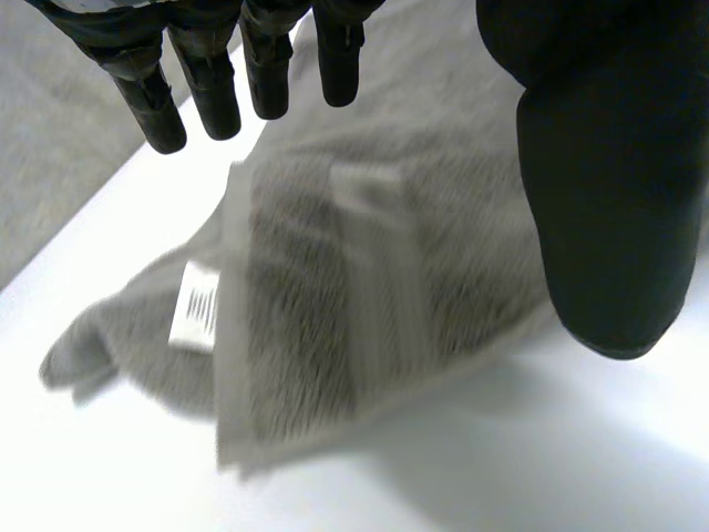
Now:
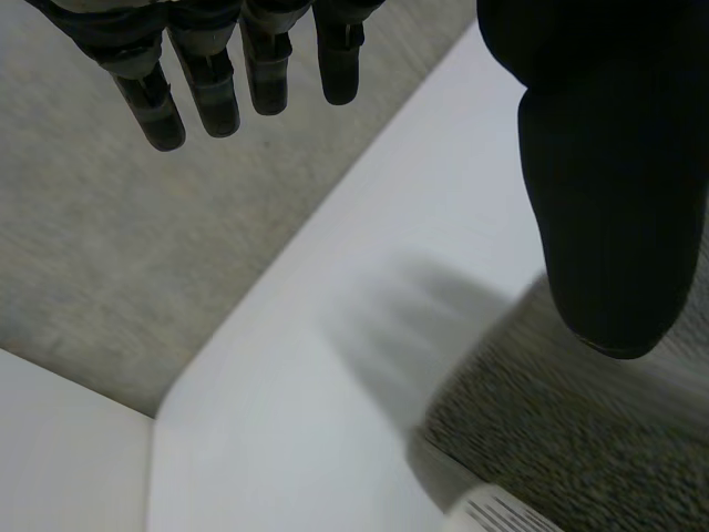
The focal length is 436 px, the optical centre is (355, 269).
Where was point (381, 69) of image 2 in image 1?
[68, 161]
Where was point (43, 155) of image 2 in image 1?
out of view
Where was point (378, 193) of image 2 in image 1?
[46, 282]
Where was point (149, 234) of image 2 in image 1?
out of view
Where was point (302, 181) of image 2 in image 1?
out of view
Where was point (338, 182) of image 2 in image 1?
[27, 263]
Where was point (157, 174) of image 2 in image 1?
out of view
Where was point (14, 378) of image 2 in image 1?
out of view
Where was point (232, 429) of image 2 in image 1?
out of view
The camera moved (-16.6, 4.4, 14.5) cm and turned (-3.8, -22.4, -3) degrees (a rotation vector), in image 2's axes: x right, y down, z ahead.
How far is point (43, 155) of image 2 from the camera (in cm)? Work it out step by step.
Match in image 1: out of view, so can't triangulate
Depth ≈ 44.2 cm
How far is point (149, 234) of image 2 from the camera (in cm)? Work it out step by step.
Match in image 1: out of view, so can't triangulate
Depth ≈ 49.9 cm
